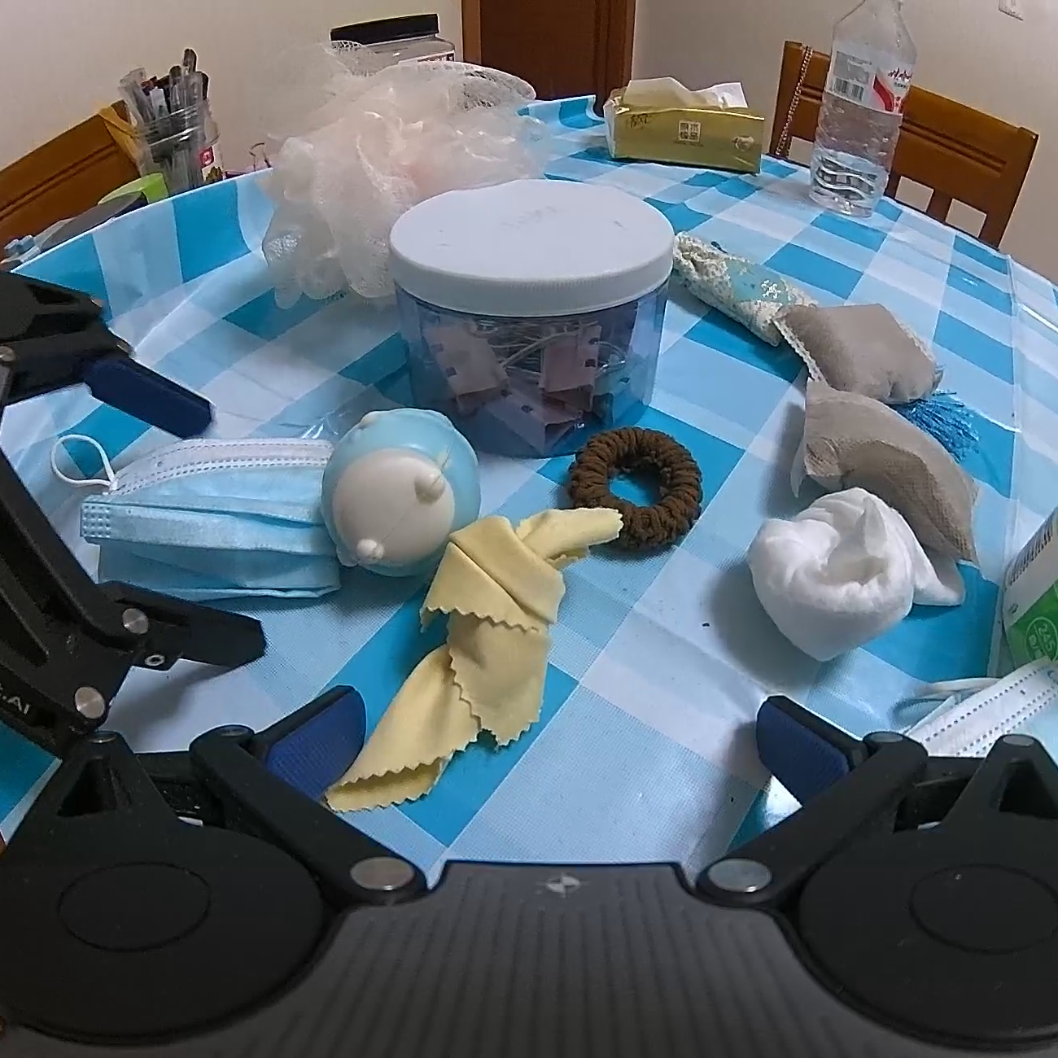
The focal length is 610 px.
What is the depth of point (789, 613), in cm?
15.1
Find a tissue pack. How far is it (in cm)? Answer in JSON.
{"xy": [657, 119], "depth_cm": 41.1}
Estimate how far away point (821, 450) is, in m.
0.184
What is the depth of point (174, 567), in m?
0.157
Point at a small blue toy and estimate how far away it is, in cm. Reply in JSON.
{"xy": [400, 487], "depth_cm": 14.7}
